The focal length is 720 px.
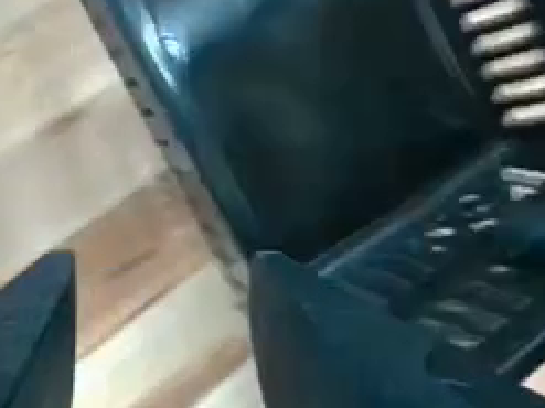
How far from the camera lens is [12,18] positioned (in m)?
0.287

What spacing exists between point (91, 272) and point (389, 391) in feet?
0.785

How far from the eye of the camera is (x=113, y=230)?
11.81 inches

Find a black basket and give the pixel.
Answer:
(373, 23)

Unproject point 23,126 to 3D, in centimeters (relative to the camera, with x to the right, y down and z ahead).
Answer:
(-10.4, -3.2, 28.5)

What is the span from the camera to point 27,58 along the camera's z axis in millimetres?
289

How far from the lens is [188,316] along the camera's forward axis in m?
0.313

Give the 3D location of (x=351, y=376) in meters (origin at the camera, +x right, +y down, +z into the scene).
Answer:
(0.007, 0.017, 0.076)

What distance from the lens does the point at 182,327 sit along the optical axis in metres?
0.311

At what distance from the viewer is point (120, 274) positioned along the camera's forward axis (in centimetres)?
30.0

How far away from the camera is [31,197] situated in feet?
0.933

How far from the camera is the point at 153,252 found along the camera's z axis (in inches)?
12.13
